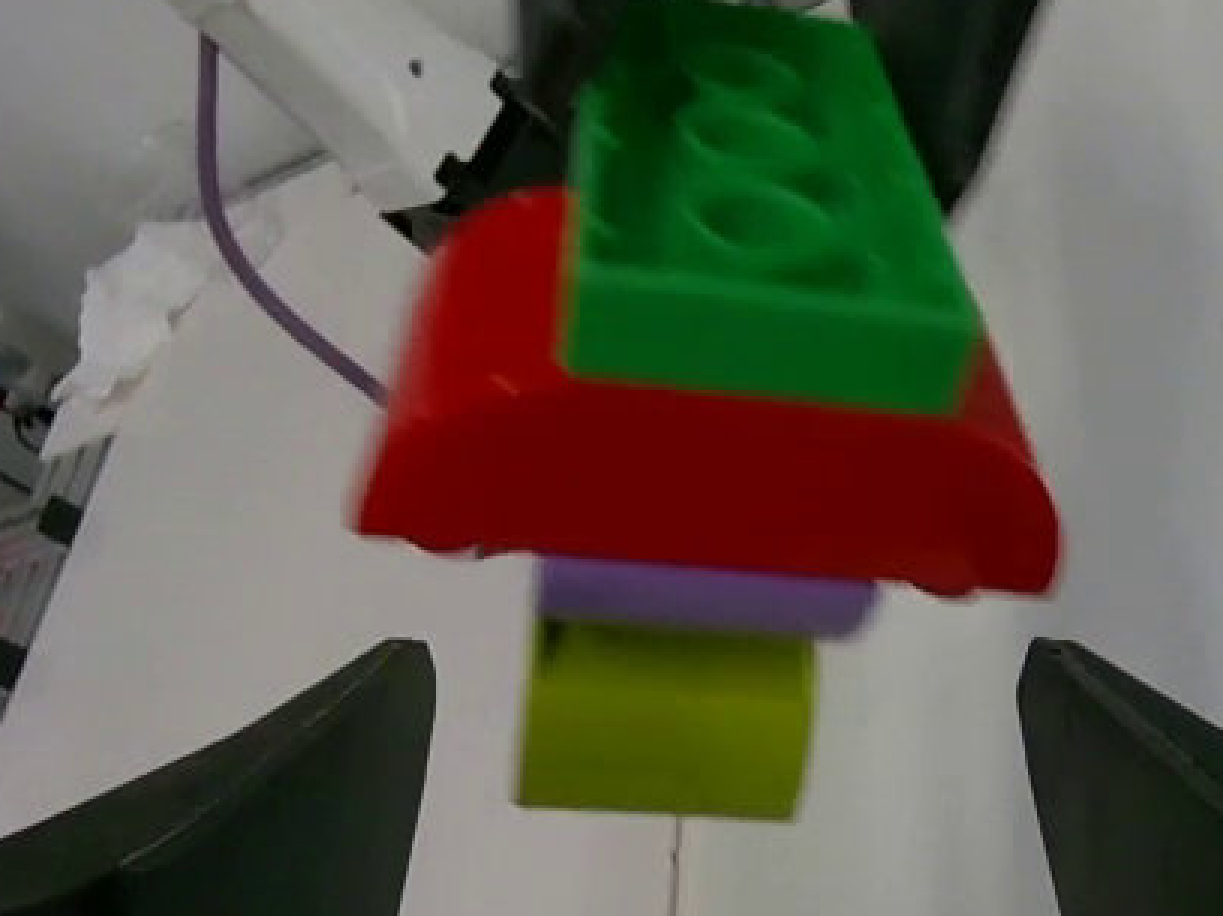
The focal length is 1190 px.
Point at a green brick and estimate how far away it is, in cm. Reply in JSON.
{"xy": [761, 253], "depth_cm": 9.1}
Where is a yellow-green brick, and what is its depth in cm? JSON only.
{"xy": [647, 719], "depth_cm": 12.1}
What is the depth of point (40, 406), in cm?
121.2
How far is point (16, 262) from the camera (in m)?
1.116
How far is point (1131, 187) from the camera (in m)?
0.516
